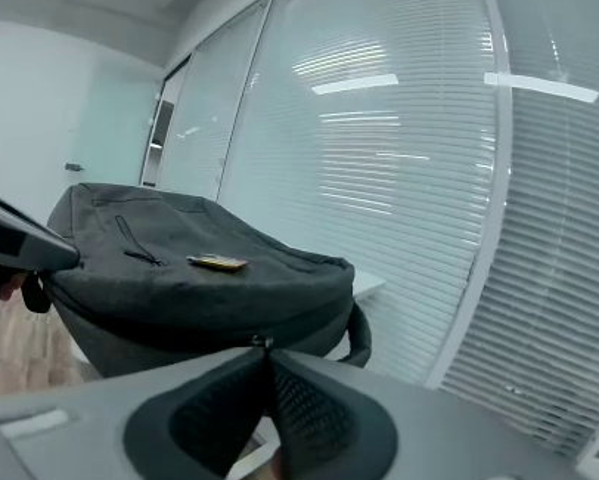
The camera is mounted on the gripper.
From the viewpoint of this photo, point (446, 127) is 52 cm away.
In this image, the depth of point (146, 206) is roughly 32 cm.
Measured from the camera, the farther of point (108, 167) and point (292, 203) is point (108, 167).
The range offset of point (152, 182) beyond point (397, 89) is 170 cm.
Measured from the camera, point (354, 138) is 68 cm away.
